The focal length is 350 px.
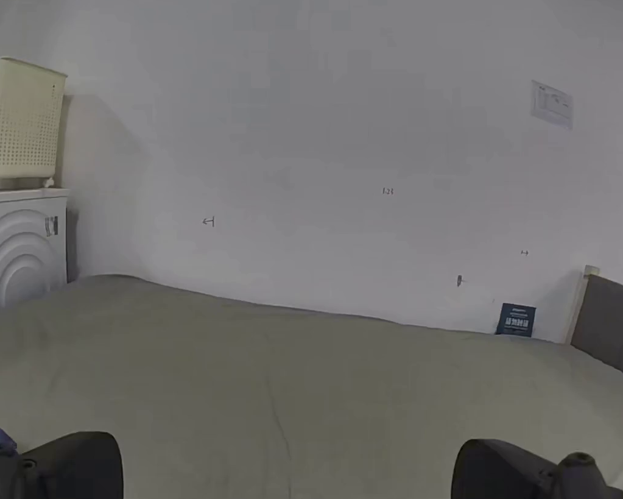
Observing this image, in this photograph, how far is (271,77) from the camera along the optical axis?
3.926ft

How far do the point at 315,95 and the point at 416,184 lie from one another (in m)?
0.488

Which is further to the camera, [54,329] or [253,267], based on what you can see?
[253,267]

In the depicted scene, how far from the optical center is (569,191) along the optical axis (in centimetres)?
118.1

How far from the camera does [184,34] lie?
1184 mm

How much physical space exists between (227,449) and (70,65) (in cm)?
170.8

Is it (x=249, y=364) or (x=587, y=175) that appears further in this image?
(x=587, y=175)

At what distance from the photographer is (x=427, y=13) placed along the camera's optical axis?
112.9cm

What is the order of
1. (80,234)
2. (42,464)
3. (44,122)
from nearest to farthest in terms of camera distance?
(42,464)
(44,122)
(80,234)

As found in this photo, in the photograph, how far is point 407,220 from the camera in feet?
4.054

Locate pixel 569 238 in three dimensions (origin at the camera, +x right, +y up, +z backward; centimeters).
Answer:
(107.9, 7.3, -120.1)

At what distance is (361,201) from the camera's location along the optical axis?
4.056 ft

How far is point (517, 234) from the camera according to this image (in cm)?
121.7

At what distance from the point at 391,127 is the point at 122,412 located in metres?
1.184

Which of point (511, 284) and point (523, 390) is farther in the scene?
point (511, 284)

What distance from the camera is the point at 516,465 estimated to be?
0.208 ft

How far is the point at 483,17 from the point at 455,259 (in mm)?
1009

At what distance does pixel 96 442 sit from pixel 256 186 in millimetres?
1215

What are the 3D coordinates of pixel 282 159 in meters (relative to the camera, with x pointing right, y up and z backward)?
(-0.103, 0.329, -1.231)

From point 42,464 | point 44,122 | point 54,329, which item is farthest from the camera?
point 44,122

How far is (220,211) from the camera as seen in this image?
126.2cm

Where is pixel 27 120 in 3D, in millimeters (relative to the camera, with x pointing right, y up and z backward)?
(-1055, 526, -963)

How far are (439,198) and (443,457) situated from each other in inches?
36.89
